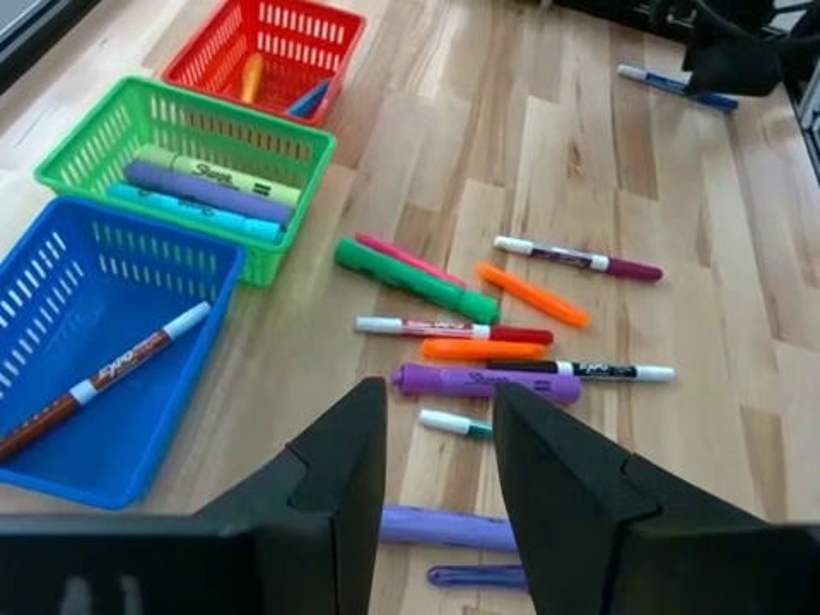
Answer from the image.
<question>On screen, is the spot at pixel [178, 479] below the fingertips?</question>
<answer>Yes.</answer>
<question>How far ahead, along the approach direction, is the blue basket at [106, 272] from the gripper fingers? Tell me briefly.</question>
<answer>23.7 cm or so.</answer>
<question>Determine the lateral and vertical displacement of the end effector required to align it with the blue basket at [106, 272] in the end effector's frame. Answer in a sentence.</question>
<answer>It's 19.5 cm to the left and 3.8 cm down in the gripper's frame.</answer>
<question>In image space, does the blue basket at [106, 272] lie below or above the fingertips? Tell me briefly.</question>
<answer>In the photo, the blue basket at [106, 272] is above the fingertips.</answer>
